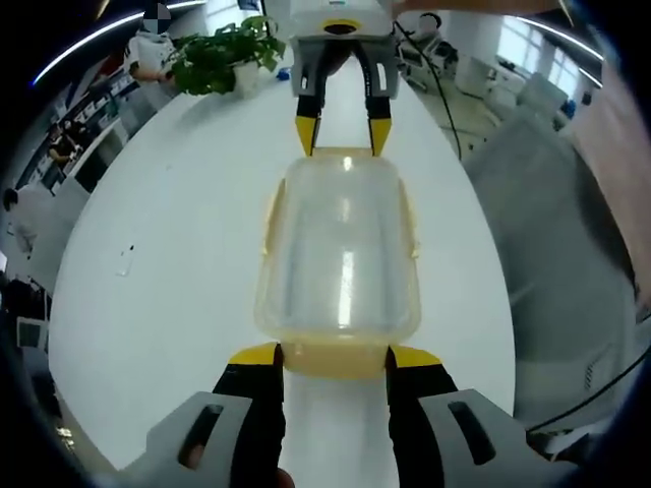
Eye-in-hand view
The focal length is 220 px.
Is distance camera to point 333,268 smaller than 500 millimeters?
yes
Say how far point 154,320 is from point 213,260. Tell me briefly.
The estimated distance from point 213,260 to point 154,320 is 127 millimeters.
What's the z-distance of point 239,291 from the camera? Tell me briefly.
The camera sees point 239,291 at a depth of 222 millimeters.
